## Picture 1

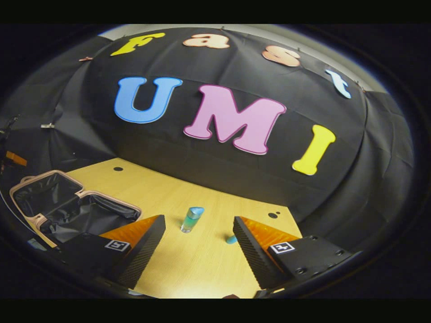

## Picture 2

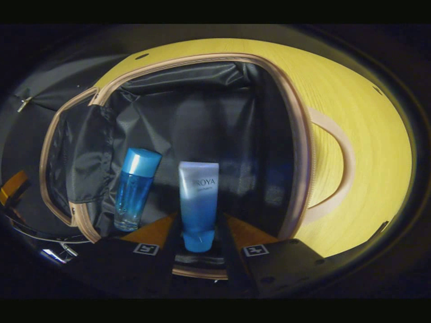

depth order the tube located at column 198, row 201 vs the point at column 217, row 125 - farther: The point at column 217, row 125
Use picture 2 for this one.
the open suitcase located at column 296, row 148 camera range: 102 mm
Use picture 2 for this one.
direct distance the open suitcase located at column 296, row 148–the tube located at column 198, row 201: 105 mm
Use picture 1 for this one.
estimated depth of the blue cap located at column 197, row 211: 343 mm
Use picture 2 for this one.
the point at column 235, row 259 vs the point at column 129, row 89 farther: The point at column 129, row 89
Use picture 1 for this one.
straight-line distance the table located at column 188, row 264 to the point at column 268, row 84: 770 mm
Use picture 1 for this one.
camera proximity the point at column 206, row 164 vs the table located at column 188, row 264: The table located at column 188, row 264
